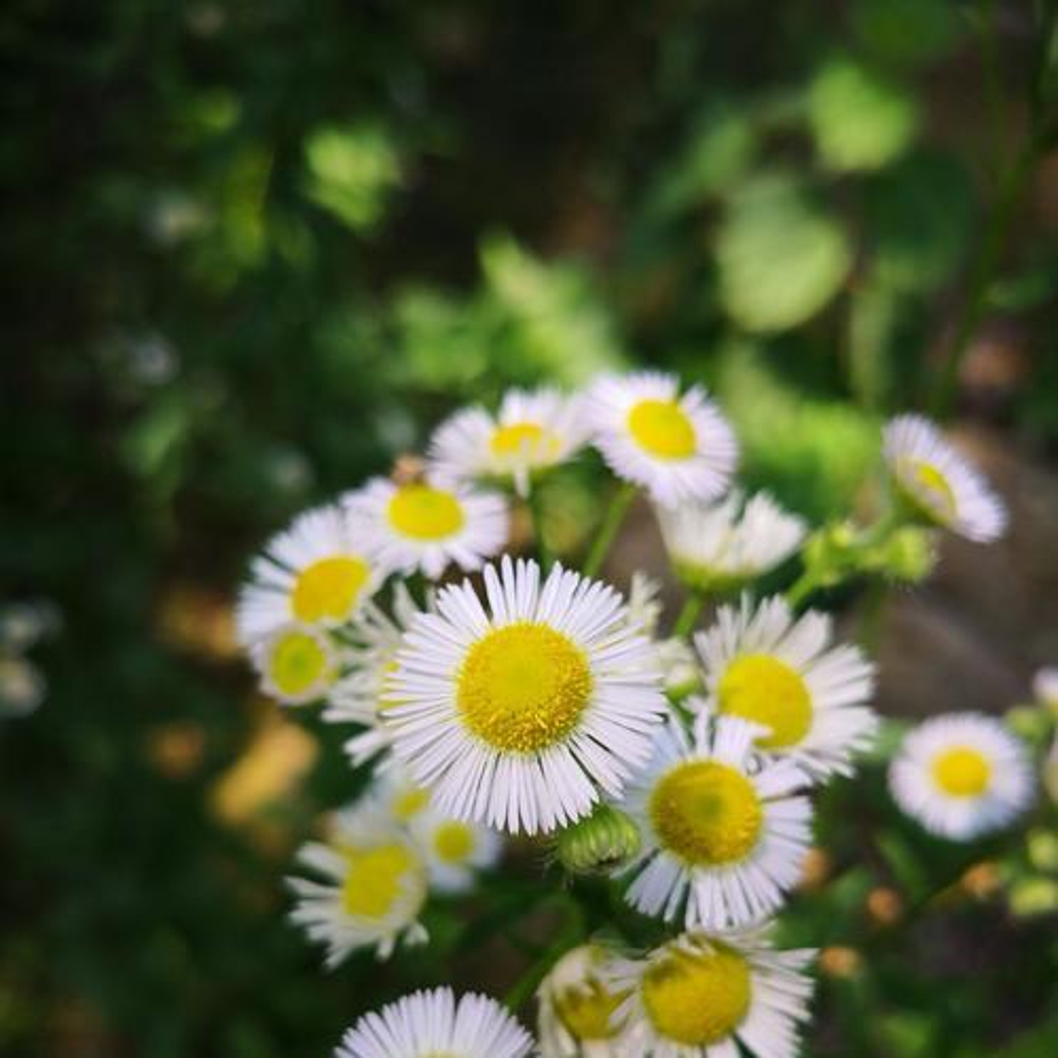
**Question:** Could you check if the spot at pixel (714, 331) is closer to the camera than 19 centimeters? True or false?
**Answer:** False.

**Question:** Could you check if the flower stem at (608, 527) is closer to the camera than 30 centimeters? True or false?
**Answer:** True.

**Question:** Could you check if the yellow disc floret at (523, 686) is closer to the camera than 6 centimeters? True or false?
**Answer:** False.

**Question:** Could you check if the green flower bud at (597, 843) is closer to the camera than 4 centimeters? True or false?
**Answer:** False.

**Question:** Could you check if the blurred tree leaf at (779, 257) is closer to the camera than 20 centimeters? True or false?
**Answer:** False.

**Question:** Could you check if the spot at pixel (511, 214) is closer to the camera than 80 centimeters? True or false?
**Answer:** True.

